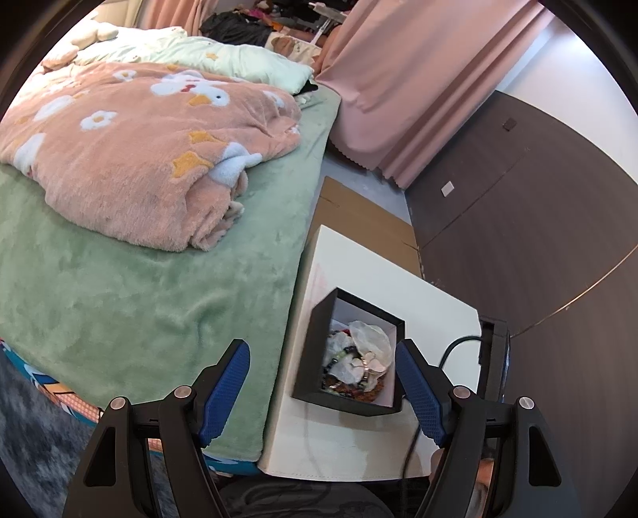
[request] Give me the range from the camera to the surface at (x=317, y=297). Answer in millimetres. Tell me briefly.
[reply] The surface at (x=317, y=297) has a depth from the camera of 321 millimetres.
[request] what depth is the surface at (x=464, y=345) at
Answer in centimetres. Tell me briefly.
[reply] The distance between the lens and the surface at (x=464, y=345) is 42.6 centimetres.
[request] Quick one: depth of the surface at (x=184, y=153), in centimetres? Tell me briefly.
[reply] The range from the camera to the surface at (x=184, y=153) is 23.5 centimetres.
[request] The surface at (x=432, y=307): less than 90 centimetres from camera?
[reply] yep
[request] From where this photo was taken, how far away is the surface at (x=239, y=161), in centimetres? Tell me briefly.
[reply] The z-distance from the camera to the surface at (x=239, y=161) is 30.3 centimetres.
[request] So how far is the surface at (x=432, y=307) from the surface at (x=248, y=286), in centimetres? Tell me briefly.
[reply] The surface at (x=432, y=307) and the surface at (x=248, y=286) sit about 33.9 centimetres from each other.
